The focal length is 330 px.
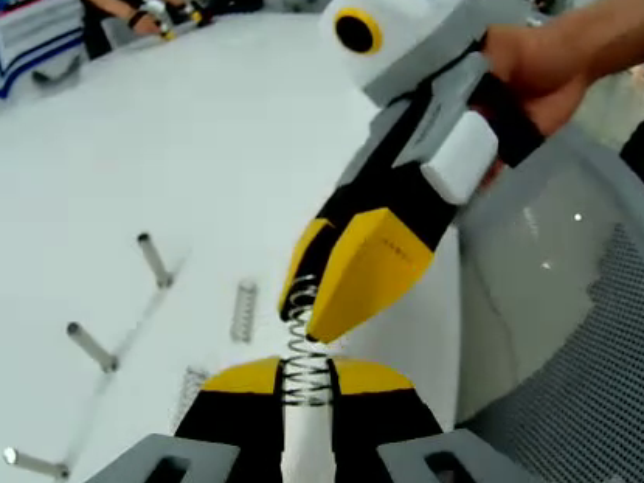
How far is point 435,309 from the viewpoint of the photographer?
256 millimetres

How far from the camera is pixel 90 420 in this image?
0.559ft

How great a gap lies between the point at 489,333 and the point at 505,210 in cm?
11.7

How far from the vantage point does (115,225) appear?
0.31 m

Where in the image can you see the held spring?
[304,364]

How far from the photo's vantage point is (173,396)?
19.7cm

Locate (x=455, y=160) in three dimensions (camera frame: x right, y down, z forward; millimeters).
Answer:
(47, -27, 105)

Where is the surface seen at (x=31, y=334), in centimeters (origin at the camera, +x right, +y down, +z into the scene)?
(-25.9, 9.6, 20.4)

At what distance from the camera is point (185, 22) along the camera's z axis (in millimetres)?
1290

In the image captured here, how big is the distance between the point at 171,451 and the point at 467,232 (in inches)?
12.78

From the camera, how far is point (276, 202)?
0.34 metres

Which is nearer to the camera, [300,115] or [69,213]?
[69,213]

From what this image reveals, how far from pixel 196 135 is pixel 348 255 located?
1.354 ft

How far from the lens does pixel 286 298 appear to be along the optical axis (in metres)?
0.13

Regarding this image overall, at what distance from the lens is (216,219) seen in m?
0.32

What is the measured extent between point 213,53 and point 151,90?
290 mm

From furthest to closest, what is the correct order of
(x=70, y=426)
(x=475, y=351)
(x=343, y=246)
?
(x=475, y=351) > (x=70, y=426) > (x=343, y=246)

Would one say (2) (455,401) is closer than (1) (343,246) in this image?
No
